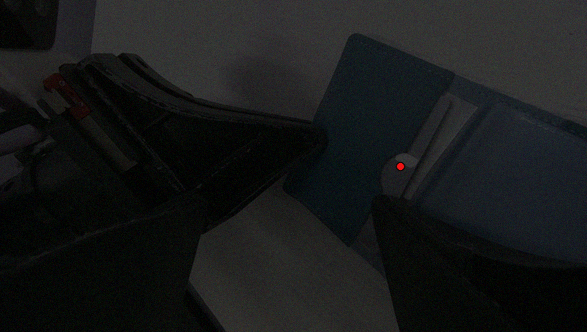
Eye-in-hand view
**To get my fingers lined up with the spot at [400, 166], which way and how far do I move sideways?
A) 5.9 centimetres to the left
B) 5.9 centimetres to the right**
B)

